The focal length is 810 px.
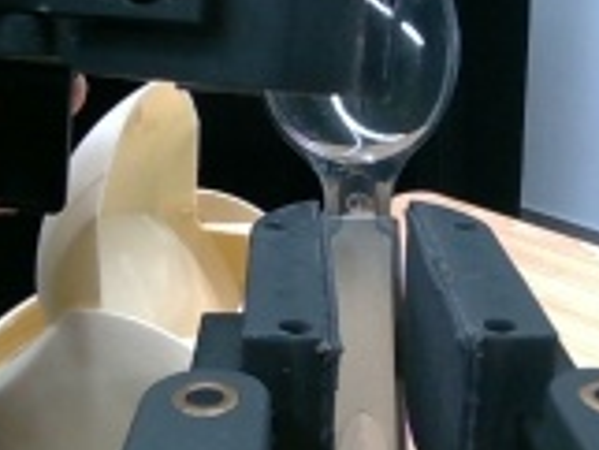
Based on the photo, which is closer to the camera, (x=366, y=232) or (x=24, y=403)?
(x=366, y=232)

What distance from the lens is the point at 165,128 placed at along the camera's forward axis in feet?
0.90

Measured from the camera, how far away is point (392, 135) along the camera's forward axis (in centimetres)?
10.1

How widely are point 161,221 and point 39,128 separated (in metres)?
0.14

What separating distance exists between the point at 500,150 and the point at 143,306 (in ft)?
4.90

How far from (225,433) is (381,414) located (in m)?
0.03

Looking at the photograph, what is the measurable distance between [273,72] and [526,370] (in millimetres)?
55

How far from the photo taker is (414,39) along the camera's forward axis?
10.5 cm

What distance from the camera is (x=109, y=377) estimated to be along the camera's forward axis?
0.705 feet

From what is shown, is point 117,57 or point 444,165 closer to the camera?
point 117,57

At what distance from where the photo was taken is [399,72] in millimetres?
103

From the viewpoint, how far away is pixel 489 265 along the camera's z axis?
9.0 centimetres

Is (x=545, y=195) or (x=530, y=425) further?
(x=545, y=195)

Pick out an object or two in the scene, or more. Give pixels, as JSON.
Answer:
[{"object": "clear plastic spoon", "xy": [366, 53]}]

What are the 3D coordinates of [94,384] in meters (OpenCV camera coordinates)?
(-0.055, 0.043, 0.216)

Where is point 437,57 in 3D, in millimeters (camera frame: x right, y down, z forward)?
(18, -22, 105)

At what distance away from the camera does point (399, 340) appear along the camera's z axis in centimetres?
9.7

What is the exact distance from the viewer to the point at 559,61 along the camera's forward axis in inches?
73.25
